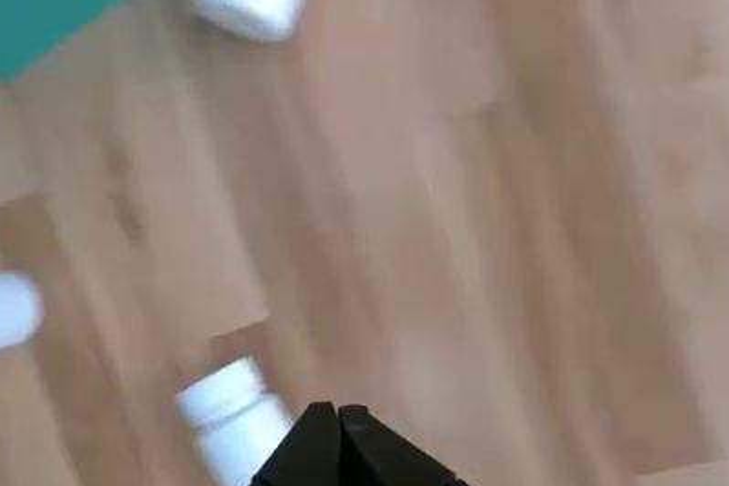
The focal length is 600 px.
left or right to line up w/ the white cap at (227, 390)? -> left
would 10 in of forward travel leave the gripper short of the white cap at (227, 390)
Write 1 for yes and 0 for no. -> 0
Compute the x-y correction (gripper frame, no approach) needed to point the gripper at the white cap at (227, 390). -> left by 1.5 in and down by 2.4 in
